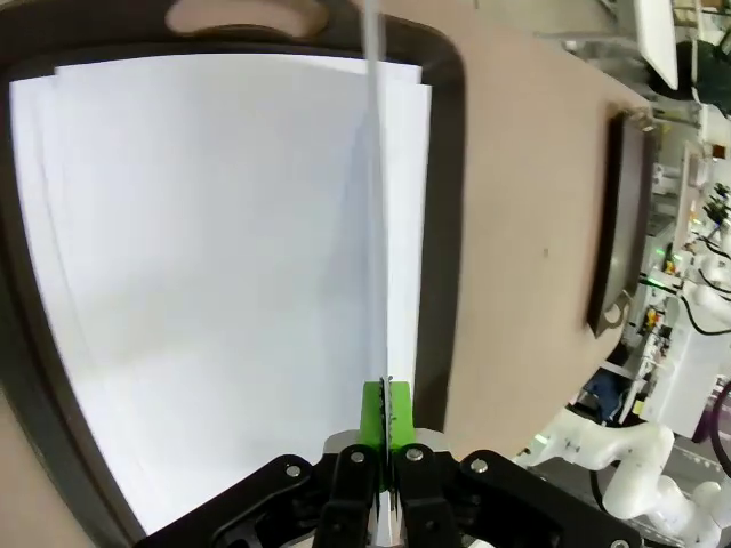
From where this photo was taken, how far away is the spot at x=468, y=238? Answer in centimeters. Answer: 33.9 cm
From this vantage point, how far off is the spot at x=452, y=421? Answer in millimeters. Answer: 419 mm
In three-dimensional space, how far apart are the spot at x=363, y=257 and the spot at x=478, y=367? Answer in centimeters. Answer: 21.9 cm
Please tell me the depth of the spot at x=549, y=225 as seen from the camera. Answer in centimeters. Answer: 44.6 cm
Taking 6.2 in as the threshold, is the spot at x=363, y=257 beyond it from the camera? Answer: yes
